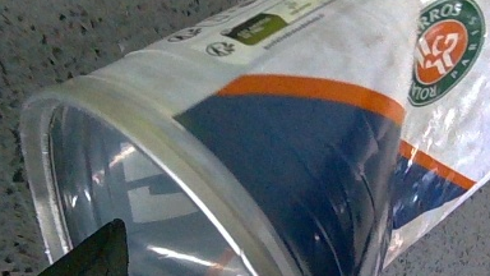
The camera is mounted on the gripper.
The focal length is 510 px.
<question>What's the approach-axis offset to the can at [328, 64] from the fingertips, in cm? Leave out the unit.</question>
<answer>1.6</answer>
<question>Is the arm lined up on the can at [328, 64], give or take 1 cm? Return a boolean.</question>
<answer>False</answer>
